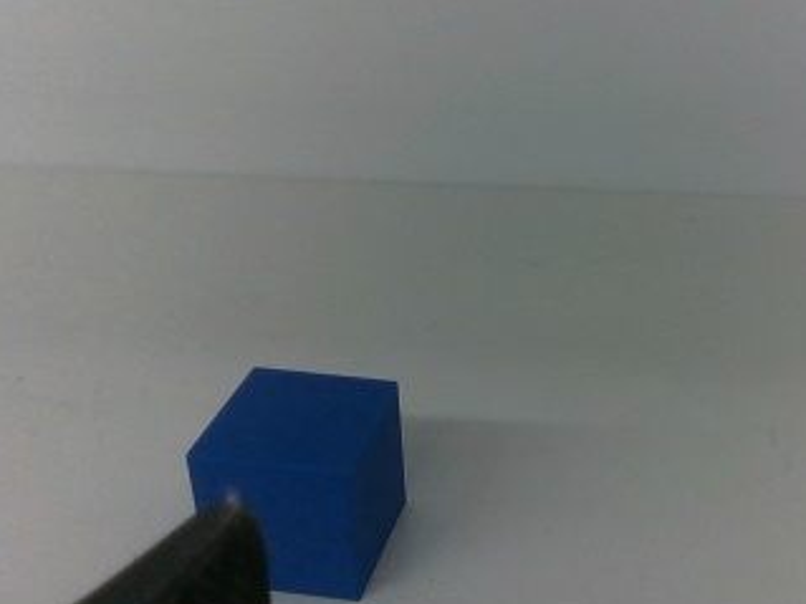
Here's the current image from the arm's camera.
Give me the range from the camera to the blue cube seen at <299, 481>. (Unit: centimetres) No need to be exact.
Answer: 34 centimetres
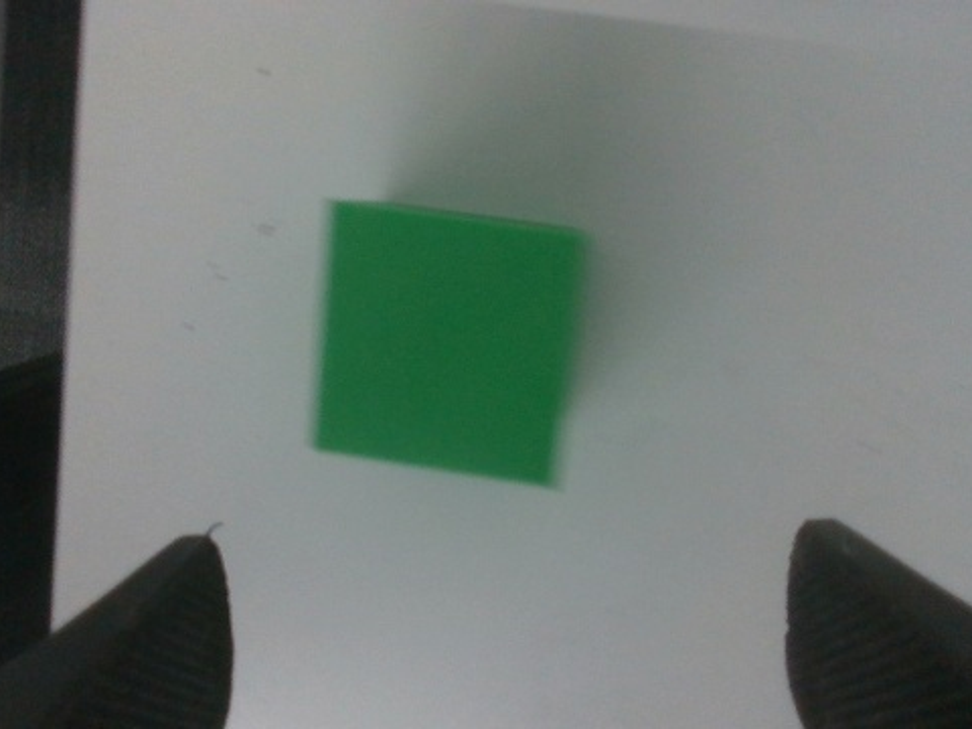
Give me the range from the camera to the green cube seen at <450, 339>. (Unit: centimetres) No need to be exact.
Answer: 18 centimetres
